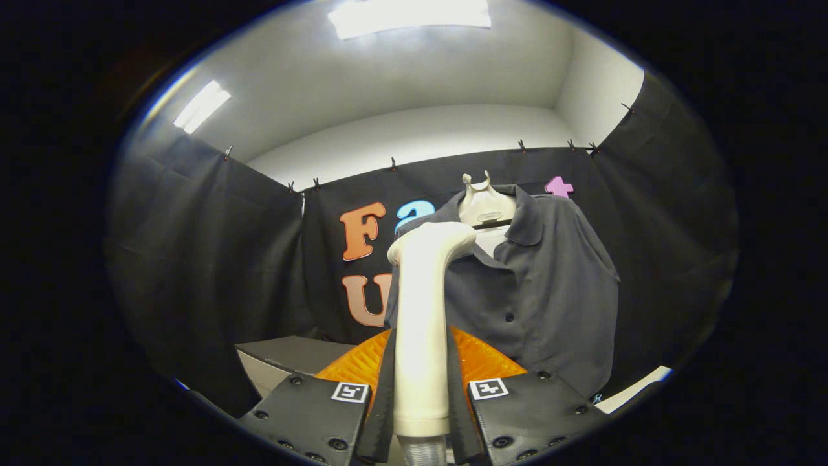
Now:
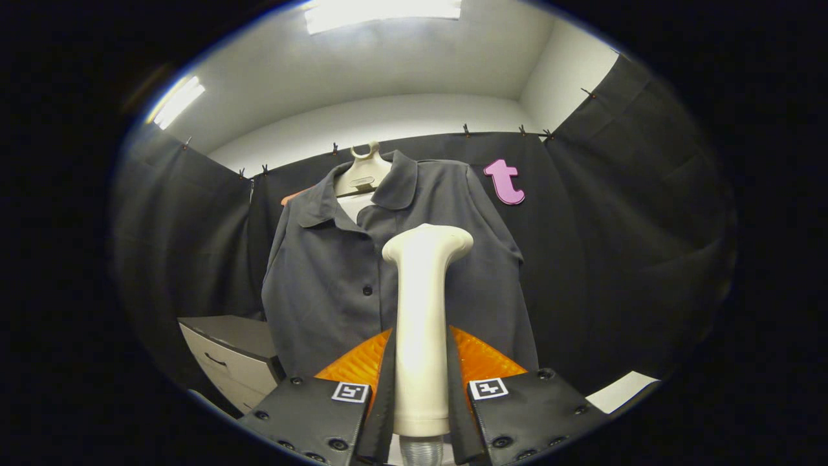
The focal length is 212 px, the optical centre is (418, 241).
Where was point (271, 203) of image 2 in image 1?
[327, 219]
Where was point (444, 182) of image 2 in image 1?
[561, 218]
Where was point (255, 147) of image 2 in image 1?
[300, 158]
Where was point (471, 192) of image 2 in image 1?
[582, 227]
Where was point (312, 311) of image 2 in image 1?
hidden
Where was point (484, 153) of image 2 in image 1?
[541, 169]
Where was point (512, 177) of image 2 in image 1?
[569, 194]
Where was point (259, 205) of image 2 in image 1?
[313, 220]
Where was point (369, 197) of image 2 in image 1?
[500, 232]
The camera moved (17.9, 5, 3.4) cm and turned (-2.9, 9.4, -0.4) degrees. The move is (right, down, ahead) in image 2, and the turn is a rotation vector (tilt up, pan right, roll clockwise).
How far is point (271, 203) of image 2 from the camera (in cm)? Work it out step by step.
Same point in image 1: (327, 219)
Lens distortion: too large to triangulate
Depth ≈ 112.1 cm
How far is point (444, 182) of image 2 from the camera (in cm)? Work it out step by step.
Same point in image 1: (561, 218)
Lens distortion: too large to triangulate
Depth ≈ 35.9 cm
